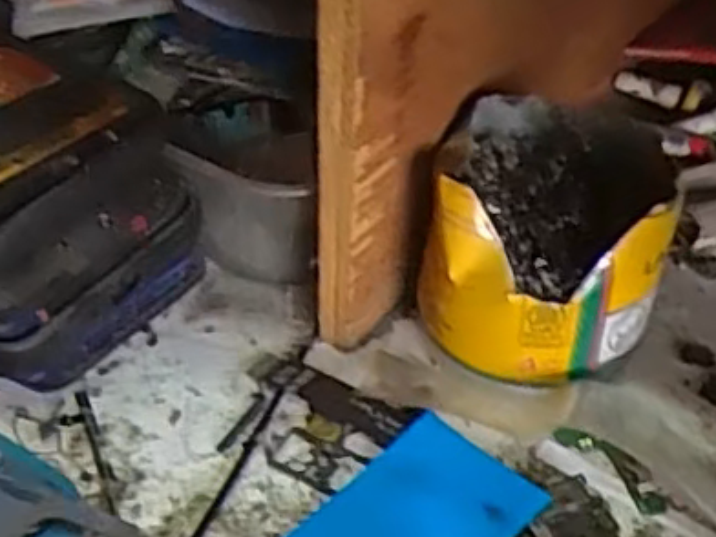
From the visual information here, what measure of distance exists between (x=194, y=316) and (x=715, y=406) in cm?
15.1

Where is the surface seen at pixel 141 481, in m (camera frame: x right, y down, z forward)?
(-0.056, 0.055, 0.263)

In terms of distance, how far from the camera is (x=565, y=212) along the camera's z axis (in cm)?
27.7

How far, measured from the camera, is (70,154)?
0.270m

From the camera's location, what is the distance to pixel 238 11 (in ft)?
1.030

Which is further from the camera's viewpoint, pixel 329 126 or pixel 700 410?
pixel 700 410

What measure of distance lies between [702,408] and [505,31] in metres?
0.121

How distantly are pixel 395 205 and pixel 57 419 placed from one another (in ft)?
0.361

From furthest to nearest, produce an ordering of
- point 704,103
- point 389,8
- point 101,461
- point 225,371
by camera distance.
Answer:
point 704,103
point 225,371
point 101,461
point 389,8

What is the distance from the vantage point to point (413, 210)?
0.299m

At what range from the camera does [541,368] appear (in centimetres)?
27.7

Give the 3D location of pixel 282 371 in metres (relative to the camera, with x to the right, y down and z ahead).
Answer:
(-0.022, 0.029, 0.292)

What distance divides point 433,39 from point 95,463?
14.1cm

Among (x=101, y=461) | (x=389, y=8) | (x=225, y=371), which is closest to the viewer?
(x=389, y=8)

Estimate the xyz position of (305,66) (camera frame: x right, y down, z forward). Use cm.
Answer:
(-1.5, -5.9, 30.1)

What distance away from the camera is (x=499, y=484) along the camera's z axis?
26.0 centimetres

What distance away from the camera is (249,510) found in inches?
10.09

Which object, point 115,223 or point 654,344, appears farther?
point 654,344

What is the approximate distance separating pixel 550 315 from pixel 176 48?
0.148 metres

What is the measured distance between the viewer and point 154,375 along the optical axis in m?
0.293

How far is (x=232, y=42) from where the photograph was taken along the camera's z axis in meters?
0.313

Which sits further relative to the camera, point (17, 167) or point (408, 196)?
point (408, 196)

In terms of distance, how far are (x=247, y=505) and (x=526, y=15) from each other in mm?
168
